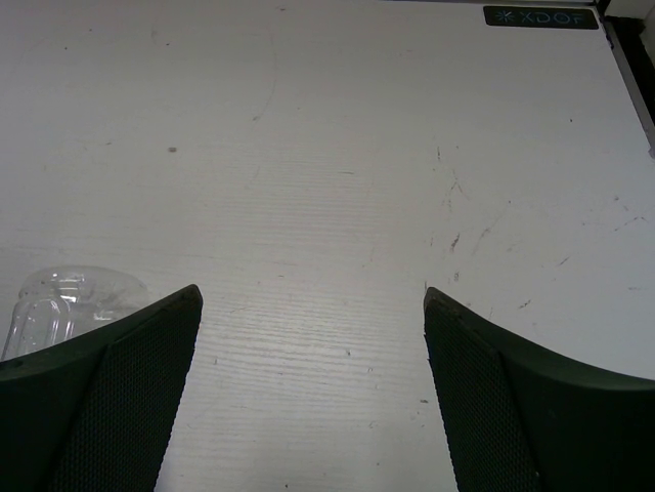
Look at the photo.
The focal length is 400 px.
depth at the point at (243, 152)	0.324 meters
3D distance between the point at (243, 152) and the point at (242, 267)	0.103 meters
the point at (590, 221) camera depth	0.290 meters
